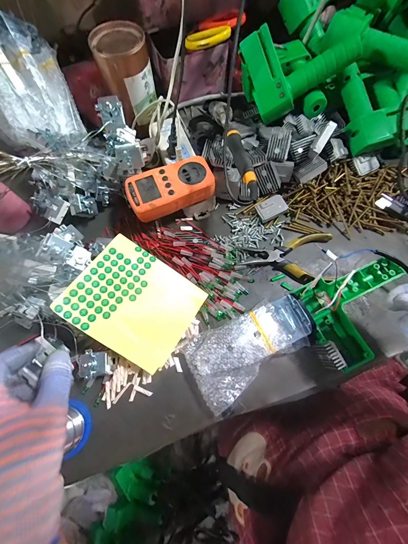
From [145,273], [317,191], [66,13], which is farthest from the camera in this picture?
[66,13]

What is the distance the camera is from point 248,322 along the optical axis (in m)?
0.321

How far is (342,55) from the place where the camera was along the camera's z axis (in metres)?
0.333

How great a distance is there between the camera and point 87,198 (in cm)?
38.2

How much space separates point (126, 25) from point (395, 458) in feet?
2.185

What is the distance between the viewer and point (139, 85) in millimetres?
387

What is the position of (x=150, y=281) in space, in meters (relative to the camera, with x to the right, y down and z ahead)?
(-0.074, 0.013, 0.329)

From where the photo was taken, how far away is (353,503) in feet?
0.721

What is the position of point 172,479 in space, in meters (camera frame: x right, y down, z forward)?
(-0.115, 0.760, 0.871)

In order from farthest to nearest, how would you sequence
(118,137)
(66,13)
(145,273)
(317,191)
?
(66,13) → (317,191) → (118,137) → (145,273)

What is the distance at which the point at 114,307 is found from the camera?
307mm

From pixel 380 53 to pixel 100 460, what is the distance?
0.713m

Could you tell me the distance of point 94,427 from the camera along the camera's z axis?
0.303 metres

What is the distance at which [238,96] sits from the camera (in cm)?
48.7

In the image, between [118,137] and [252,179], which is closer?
[252,179]

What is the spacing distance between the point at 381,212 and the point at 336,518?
403mm

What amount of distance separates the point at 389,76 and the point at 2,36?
1.950 ft

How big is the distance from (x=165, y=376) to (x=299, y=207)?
13.09 inches

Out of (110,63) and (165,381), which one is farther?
(110,63)

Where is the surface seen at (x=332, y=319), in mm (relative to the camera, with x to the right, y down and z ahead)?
(179, 66, 332)

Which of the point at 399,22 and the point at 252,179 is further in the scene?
the point at 399,22

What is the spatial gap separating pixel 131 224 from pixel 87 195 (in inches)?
3.14

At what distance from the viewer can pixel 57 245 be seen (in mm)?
313
